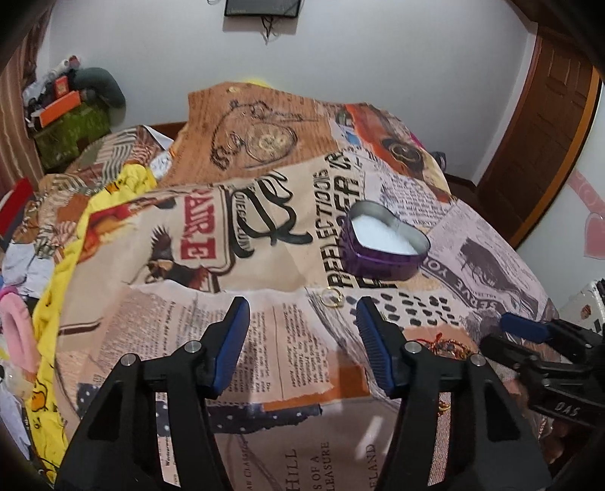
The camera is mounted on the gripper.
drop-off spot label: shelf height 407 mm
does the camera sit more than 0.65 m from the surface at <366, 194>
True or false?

False.

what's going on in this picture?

black gripper fingers with blue pads reach over a bed covered in a newspaper-print sheet, with a purple container on it and clutter off to the left.

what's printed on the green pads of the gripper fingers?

the pads are blue, not green, and look plain

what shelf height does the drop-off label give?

the label gives a shelf height of 407 mm.

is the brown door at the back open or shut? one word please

shut

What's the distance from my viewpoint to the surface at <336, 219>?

0.294 m.

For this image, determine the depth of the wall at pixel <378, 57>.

1.032 m.

